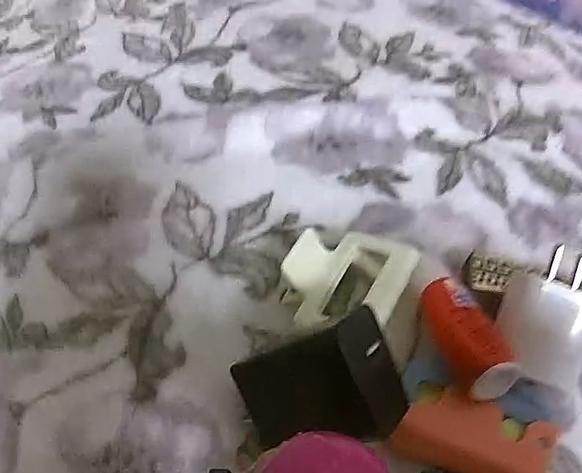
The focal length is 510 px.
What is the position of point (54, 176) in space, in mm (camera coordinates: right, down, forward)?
(-133, -40, 269)

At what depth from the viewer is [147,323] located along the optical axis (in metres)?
0.221

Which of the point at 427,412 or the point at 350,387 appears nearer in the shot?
the point at 350,387

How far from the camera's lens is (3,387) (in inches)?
7.98

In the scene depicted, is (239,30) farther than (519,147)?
Yes

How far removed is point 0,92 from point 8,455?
261mm

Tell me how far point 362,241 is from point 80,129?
0.624 feet

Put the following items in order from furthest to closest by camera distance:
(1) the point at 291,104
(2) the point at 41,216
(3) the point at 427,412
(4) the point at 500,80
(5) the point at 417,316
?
(4) the point at 500,80 → (1) the point at 291,104 → (2) the point at 41,216 → (5) the point at 417,316 → (3) the point at 427,412

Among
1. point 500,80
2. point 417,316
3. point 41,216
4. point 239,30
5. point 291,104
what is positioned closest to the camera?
point 417,316

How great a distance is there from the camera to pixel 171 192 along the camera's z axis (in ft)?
0.858

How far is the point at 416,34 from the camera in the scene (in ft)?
1.153

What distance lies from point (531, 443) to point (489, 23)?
33.0 cm

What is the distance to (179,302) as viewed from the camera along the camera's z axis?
0.227 metres

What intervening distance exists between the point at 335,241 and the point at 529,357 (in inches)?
4.15

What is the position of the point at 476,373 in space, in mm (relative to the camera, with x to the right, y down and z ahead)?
(68, 48, 173)

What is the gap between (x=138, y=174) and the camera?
26.8cm

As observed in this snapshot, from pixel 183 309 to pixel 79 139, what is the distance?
0.137 metres

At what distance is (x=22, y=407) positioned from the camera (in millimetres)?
198

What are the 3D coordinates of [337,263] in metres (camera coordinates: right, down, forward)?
(0.020, 0.011, 0.215)

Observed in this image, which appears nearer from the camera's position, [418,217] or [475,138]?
[418,217]

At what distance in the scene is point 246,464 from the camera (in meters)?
0.187

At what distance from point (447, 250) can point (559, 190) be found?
0.088 m

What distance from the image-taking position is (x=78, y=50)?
344 mm
